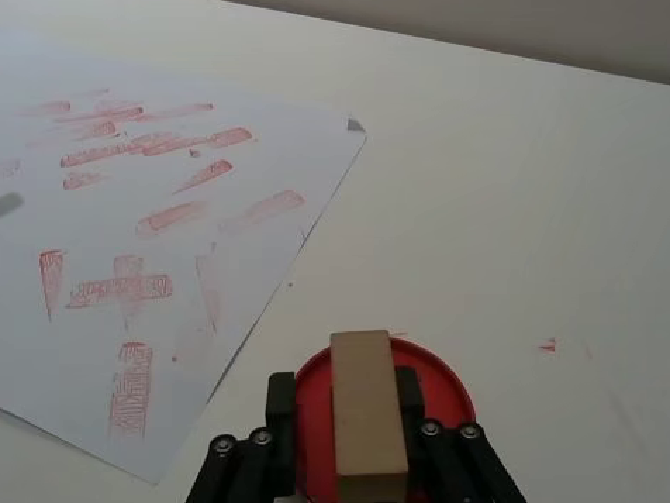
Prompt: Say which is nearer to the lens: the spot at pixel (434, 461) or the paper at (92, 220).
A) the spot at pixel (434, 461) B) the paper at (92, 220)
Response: A

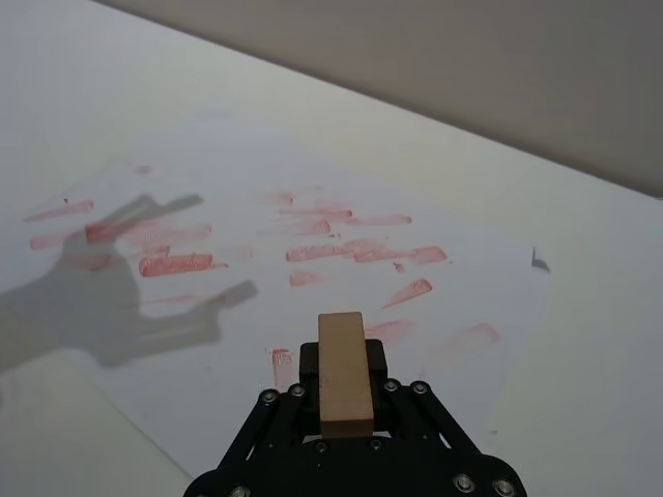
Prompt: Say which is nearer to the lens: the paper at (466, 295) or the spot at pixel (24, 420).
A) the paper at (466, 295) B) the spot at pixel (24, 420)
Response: B

